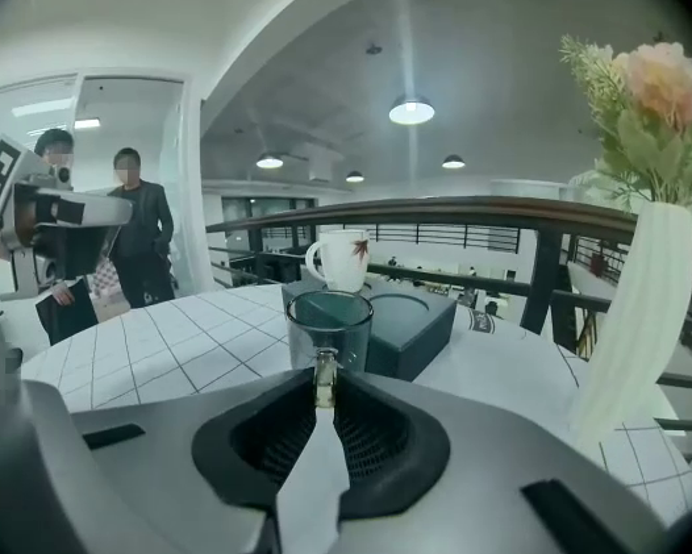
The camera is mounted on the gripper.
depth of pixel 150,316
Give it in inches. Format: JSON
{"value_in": 13.0}
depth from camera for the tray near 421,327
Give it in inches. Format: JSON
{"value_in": 7.9}
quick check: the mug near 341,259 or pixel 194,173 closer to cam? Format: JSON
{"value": "mug near 341,259"}
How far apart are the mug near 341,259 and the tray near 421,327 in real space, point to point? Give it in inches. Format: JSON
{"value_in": 5.5}
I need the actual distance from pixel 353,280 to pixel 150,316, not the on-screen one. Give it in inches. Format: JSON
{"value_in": 18.3}
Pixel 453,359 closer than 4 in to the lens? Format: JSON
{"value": false}
